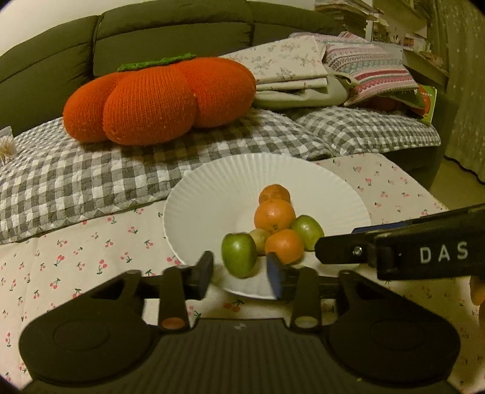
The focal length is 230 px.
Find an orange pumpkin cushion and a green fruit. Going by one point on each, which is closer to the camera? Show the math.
Orange pumpkin cushion: pixel (150, 105), depth ≈ 24.2 cm
Green fruit: pixel (239, 255), depth ≈ 14.5 cm
Depths: 14.5 < 24.2
Closer: green fruit
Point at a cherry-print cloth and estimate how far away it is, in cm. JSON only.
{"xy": [68, 267], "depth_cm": 19.5}
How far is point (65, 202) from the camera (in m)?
0.236
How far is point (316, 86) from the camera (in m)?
0.453
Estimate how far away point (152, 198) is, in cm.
27.1
